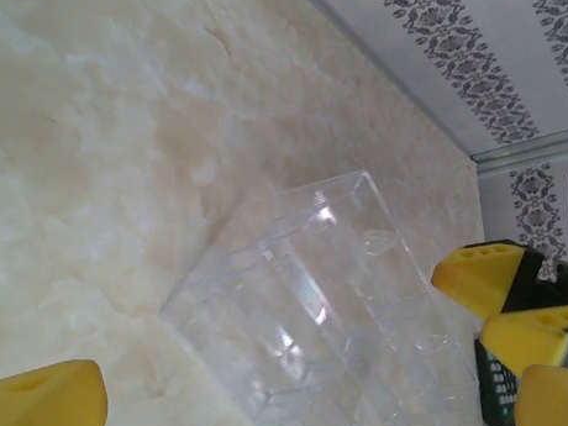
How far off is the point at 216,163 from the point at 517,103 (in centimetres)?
57.4

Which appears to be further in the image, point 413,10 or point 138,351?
point 413,10

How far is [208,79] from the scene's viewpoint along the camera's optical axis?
33.5 cm

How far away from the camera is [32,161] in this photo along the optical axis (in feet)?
0.756

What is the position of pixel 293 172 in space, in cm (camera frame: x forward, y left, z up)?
(39.3, -0.8, 3.3)

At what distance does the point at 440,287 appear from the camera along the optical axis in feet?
1.025

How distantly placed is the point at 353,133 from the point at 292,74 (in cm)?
10.3

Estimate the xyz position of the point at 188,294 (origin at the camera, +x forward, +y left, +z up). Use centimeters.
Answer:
(28.7, 5.6, -4.7)

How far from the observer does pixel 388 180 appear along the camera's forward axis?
1.738 ft

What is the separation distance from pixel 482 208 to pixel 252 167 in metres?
0.650

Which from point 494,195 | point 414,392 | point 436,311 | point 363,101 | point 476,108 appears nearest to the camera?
point 414,392

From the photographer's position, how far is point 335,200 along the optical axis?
0.434 metres

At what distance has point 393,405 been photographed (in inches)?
17.56

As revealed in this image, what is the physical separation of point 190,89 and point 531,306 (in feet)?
0.877

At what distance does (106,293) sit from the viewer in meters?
0.247

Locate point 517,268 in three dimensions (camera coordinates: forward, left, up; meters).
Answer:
(0.311, -0.154, -0.036)

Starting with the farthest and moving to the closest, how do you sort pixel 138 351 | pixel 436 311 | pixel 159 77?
pixel 436 311 > pixel 159 77 > pixel 138 351

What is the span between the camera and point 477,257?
310 mm

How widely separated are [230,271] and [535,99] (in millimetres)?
606

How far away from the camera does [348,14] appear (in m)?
0.538

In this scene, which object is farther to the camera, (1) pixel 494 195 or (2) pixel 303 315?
(1) pixel 494 195

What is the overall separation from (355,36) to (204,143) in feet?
0.994

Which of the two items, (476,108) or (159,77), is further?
(476,108)
